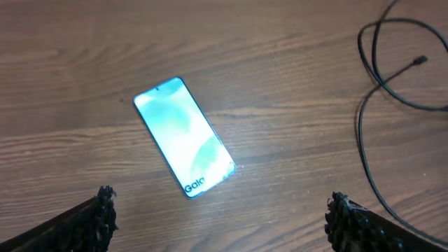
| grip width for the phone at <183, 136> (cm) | 7.5 |
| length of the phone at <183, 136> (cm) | 15.9 |
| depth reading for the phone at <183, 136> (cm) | 30.5 |
